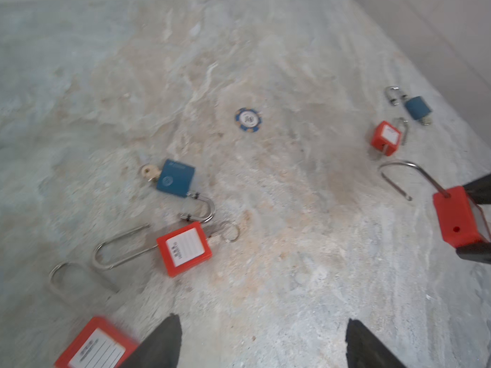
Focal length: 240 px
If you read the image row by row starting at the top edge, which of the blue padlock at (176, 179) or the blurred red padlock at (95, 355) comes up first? The blue padlock
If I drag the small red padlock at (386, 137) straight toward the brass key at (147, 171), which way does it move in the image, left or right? Left
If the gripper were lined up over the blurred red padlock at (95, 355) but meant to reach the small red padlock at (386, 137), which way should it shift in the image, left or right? Right
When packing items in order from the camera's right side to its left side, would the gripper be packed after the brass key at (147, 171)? No
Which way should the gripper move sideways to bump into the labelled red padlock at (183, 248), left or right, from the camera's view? Left
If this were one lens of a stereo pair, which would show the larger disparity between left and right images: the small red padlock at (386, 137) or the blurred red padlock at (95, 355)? The blurred red padlock
